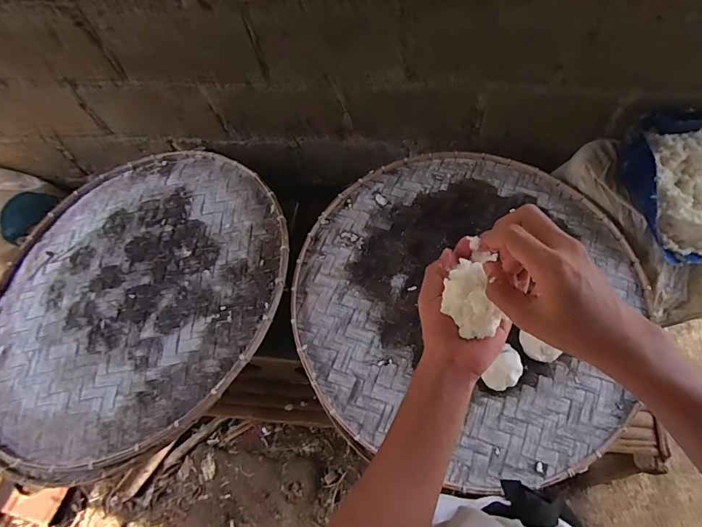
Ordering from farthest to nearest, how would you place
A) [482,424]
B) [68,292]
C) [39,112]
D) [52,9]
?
[39,112] > [68,292] > [52,9] > [482,424]

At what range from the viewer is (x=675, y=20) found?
0.68 meters

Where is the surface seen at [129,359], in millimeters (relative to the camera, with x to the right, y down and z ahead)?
(-410, 182, 822)

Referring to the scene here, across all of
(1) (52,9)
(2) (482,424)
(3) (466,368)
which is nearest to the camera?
(3) (466,368)

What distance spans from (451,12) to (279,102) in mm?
425

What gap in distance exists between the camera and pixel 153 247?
930 millimetres

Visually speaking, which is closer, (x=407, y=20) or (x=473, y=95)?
(x=407, y=20)

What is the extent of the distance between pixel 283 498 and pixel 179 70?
45.65 inches

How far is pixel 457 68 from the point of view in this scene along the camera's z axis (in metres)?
0.83

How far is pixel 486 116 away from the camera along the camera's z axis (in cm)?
93.6

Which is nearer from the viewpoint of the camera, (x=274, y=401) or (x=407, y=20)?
(x=407, y=20)

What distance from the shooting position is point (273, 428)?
1350mm

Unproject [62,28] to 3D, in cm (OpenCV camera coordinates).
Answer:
(-53.4, -44.0, 83.3)

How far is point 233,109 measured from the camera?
0.99 metres

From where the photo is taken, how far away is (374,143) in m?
1.07

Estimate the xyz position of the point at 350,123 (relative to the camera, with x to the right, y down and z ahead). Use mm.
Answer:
(3, -344, 1009)

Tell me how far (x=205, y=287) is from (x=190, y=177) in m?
0.31

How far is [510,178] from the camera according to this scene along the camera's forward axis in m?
0.93

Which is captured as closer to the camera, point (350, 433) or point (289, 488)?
point (350, 433)

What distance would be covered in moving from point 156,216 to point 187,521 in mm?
892

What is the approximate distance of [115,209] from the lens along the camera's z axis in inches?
39.99

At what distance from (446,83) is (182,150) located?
0.68m

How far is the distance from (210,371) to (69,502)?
3.032 feet
